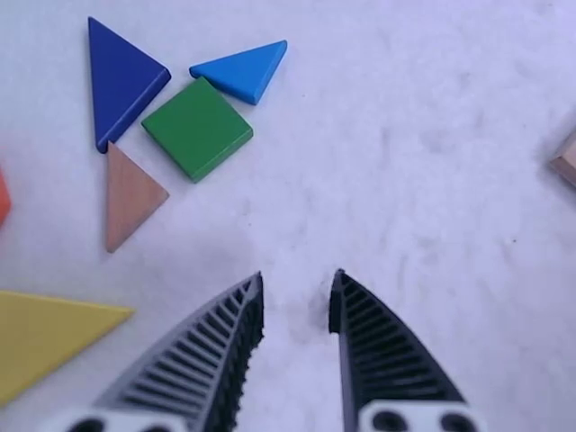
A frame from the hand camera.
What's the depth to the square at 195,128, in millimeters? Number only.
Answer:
183
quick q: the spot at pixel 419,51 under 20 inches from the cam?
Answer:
Yes
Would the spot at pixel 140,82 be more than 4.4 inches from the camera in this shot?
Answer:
Yes
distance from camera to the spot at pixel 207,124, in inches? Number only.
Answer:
7.2
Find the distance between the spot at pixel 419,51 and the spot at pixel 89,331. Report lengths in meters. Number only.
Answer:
0.196
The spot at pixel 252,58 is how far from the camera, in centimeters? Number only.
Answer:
19.3
